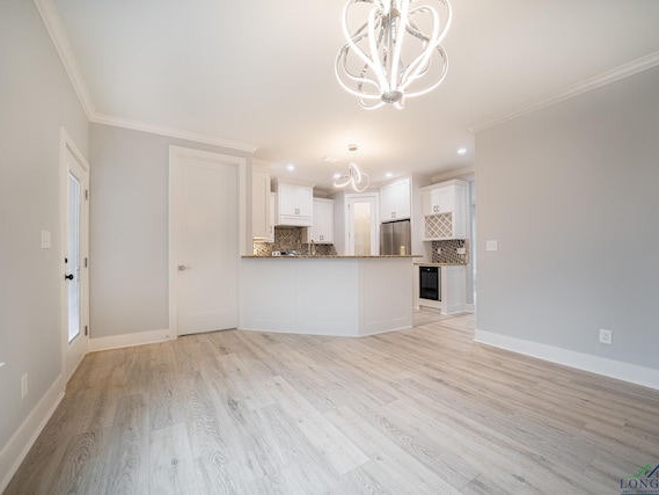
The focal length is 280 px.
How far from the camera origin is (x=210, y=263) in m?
3.76

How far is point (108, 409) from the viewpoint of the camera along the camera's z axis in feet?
6.12

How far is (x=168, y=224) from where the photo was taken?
134 inches

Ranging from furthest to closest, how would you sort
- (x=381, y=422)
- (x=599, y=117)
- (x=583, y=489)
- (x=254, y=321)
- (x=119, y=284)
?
(x=254, y=321) > (x=119, y=284) > (x=599, y=117) > (x=381, y=422) > (x=583, y=489)

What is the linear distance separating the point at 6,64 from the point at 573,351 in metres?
4.49

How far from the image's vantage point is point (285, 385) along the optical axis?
2217 millimetres

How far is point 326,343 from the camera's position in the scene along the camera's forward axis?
3.24 meters

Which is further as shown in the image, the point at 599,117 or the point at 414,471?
the point at 599,117

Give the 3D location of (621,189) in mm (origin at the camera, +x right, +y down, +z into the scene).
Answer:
(2481, -495, 2400)

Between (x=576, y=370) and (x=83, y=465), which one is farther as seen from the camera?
(x=576, y=370)

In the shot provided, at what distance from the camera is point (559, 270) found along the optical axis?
2742 mm

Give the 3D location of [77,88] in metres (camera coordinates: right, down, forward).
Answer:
(-2.26, -1.42, 2.45)

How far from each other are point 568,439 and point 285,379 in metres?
1.87

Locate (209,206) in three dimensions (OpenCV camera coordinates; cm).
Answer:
(-165, -55, 377)

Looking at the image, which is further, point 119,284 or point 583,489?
point 119,284

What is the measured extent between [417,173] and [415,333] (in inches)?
128

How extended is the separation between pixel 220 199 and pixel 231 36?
7.22ft

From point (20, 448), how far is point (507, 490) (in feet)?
7.81

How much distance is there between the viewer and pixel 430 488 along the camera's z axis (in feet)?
4.10

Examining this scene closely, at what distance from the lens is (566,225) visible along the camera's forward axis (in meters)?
2.70

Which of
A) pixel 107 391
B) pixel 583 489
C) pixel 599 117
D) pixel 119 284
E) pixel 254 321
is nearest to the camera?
pixel 583 489

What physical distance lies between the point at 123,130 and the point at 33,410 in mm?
2859

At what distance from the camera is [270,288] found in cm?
379
